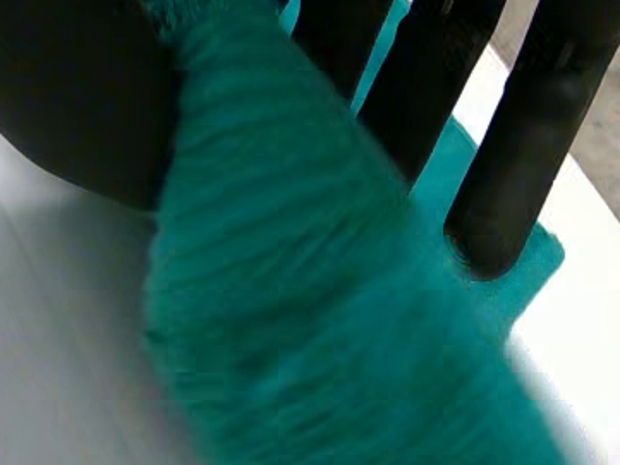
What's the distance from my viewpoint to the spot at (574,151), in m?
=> 0.620
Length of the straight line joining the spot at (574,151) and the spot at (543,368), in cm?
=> 31.4
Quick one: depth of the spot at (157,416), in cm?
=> 20.0
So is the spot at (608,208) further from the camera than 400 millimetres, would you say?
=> Yes.
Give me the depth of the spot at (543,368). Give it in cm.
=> 36.4
